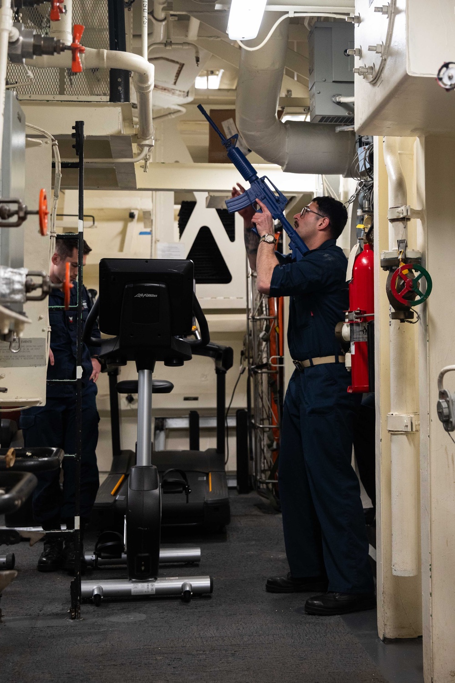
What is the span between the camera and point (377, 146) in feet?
8.11

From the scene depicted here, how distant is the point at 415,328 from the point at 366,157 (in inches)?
36.3

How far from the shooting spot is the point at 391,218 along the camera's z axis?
7.09 feet

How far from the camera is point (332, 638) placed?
7.94ft

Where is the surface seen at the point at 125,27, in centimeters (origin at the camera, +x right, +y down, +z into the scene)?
(-48, -147, 296)

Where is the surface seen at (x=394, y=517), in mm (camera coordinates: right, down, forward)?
(593, 625, 2238)

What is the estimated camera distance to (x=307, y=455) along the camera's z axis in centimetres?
282

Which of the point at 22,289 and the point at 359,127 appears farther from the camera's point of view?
the point at 359,127

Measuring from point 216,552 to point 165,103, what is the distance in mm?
3190

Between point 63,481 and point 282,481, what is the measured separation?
1.64 meters

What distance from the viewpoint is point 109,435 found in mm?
5465

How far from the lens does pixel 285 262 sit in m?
3.31

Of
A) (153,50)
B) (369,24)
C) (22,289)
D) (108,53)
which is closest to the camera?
(22,289)

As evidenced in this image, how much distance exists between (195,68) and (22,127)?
280 centimetres

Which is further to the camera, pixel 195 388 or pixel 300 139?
pixel 195 388

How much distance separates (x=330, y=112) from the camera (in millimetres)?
3207

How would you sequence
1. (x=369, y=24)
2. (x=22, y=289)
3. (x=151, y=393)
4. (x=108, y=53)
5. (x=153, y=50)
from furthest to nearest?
(x=153, y=50)
(x=151, y=393)
(x=108, y=53)
(x=369, y=24)
(x=22, y=289)

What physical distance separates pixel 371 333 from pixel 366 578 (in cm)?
106

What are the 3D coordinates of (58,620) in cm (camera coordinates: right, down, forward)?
(-70, 115, 261)

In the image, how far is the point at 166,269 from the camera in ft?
9.71

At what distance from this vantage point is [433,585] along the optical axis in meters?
2.00

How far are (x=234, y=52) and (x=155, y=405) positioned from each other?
2.90 meters

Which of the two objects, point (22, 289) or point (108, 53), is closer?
point (22, 289)
